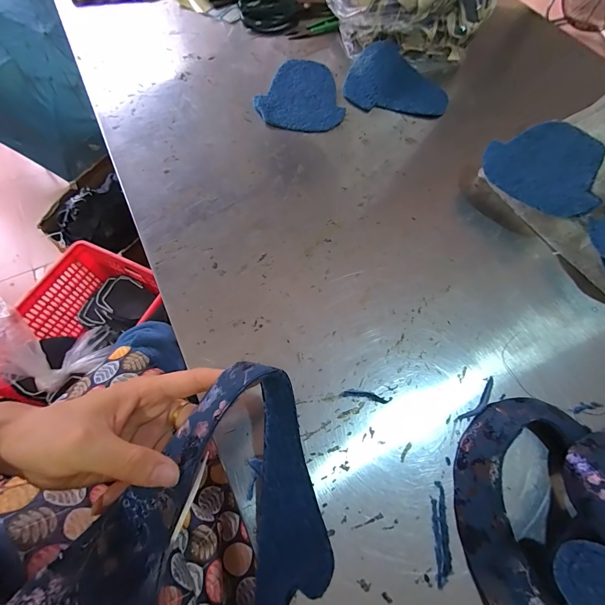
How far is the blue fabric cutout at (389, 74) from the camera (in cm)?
48.4
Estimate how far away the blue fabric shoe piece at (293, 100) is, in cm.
47.5
